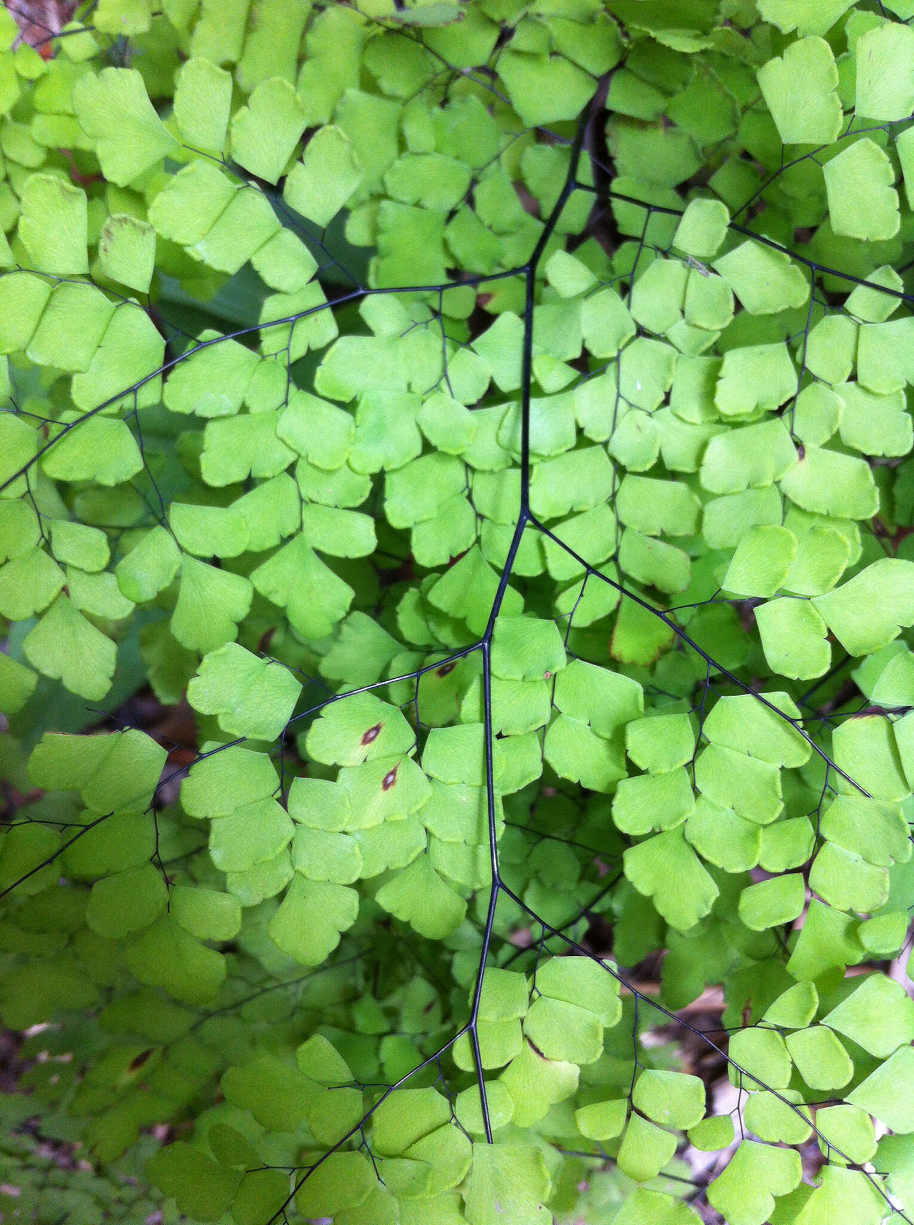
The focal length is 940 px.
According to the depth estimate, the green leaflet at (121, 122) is 4.5 in from the camera.
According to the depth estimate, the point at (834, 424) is 4.6 in from the camera.
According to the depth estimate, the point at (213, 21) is 4.7 in from the camera.
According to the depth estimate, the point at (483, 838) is 4.6 in from the camera.
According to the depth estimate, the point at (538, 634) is 4.6 in from the camera.
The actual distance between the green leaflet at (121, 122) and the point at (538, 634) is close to 3.2 in.
